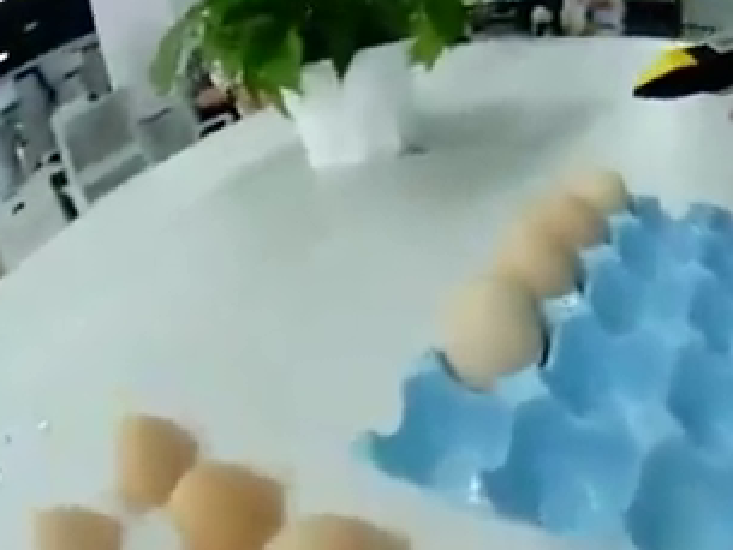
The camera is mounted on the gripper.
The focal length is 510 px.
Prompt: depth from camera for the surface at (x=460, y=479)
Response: Around 15.5 cm.

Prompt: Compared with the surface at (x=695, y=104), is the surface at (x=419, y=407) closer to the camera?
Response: Yep.

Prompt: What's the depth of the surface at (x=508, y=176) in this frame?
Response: Around 44.2 cm.

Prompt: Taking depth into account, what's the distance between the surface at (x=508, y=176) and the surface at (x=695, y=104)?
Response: Around 38.2 cm.

